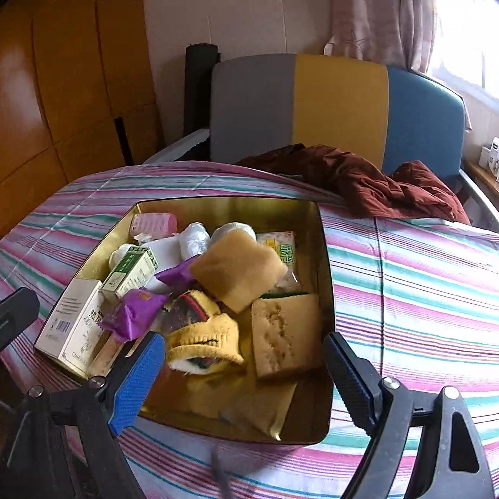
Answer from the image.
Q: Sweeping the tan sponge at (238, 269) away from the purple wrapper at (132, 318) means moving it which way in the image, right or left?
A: right
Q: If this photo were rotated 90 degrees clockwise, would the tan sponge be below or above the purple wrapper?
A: below
